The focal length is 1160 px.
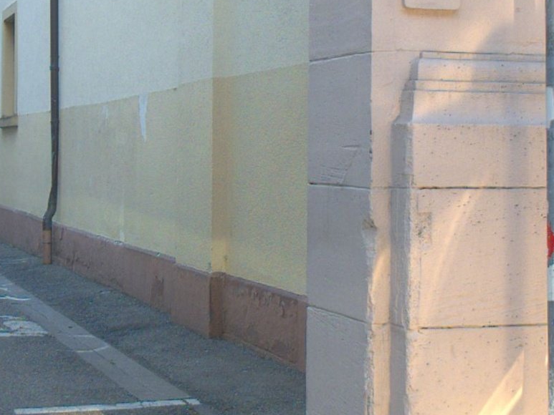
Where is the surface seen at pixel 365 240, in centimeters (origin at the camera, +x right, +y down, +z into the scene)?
(24, 8, 321)

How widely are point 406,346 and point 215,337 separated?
5.01 m

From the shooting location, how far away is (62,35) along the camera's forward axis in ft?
44.3

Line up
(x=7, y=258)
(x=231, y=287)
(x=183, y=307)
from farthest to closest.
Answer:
1. (x=7, y=258)
2. (x=183, y=307)
3. (x=231, y=287)

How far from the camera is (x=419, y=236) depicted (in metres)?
3.08

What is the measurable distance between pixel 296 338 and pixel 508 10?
3.96 metres

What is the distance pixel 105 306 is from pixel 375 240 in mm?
7083

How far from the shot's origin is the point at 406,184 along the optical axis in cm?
312

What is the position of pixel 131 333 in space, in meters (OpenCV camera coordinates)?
(-1.07, 0.89, 8.53)

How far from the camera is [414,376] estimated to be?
123 inches

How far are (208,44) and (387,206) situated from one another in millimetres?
5211

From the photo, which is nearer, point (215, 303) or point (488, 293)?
point (488, 293)

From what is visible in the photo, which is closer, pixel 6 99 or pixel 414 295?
pixel 414 295

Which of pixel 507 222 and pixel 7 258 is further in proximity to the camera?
pixel 7 258

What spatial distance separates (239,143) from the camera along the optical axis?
789cm

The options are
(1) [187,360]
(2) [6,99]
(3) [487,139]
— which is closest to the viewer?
(3) [487,139]

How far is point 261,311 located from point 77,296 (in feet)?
12.5

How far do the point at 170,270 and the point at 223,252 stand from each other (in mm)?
1397

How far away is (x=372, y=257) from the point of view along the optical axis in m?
3.19

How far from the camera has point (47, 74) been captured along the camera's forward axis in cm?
1446

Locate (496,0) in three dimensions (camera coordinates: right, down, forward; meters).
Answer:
(0.59, -0.54, 3.19)

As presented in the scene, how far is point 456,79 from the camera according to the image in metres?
3.11

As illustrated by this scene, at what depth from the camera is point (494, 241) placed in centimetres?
310
